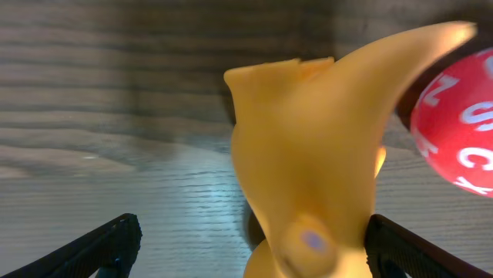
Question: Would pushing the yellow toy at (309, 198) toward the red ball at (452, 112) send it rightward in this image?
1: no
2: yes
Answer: 2: yes

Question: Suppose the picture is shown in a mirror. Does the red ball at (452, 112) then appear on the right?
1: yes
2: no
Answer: 2: no

